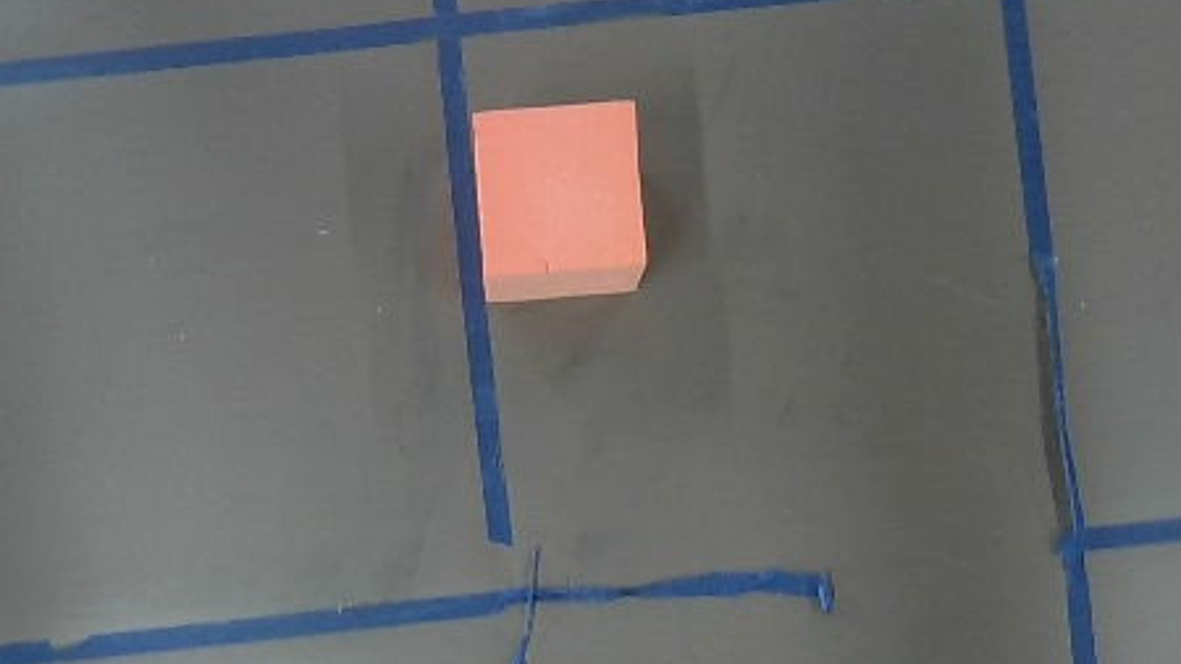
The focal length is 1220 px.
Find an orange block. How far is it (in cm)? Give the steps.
Location: (560, 206)
Opposite edges: (553, 106), (568, 294)
Size in pixels = √((568 - 553)² + (294 - 106)²) = 189 px
Real size ≈ 7.0 cm
Depth = focal length × real size / size in pixels = 1220 × 7.0 / 189 = 45.2 cm
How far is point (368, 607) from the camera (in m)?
0.508
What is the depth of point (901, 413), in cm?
51.0
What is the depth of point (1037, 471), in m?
0.511
